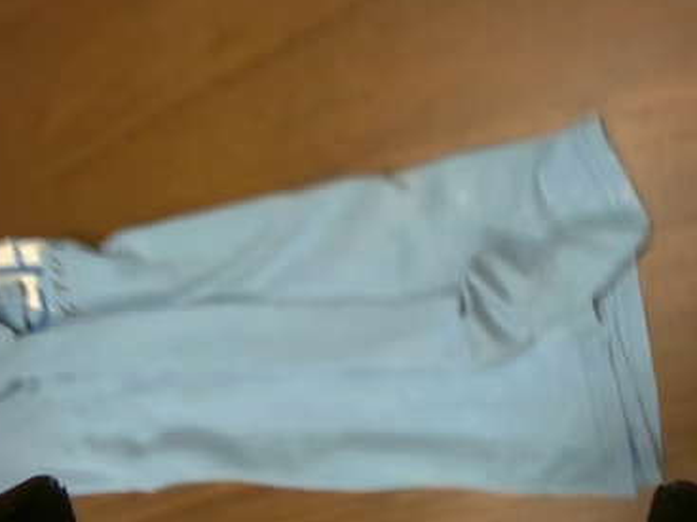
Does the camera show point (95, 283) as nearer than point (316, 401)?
No

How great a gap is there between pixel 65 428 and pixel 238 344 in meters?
0.172

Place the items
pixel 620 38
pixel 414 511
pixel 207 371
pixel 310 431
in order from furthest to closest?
pixel 207 371
pixel 310 431
pixel 414 511
pixel 620 38

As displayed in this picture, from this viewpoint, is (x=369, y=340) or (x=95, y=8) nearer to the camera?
(x=369, y=340)

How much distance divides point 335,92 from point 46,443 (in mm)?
351

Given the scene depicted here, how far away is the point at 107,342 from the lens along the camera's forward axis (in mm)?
455

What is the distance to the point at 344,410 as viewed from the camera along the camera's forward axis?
38.9 centimetres

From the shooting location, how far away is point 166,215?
456 millimetres

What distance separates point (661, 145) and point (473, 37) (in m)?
0.125

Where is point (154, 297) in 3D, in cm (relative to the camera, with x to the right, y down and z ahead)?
(-14.2, 2.7, 45.3)

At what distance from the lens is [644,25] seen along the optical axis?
33.3 cm

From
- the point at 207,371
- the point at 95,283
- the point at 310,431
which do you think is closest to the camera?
the point at 310,431

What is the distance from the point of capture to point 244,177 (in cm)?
43.0

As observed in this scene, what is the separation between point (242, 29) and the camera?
436mm

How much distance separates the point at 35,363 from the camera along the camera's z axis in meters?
0.474

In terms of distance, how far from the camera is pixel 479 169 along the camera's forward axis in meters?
0.364

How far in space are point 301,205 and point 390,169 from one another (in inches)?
2.55

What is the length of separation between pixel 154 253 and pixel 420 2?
25.2 cm

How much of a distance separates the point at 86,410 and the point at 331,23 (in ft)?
1.101

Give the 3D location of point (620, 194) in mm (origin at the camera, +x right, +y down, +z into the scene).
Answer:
(147, -36, 331)

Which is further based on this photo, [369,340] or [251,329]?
[251,329]

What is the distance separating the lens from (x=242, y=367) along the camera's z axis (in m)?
0.415

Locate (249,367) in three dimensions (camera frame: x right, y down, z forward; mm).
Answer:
(-66, 72, 413)
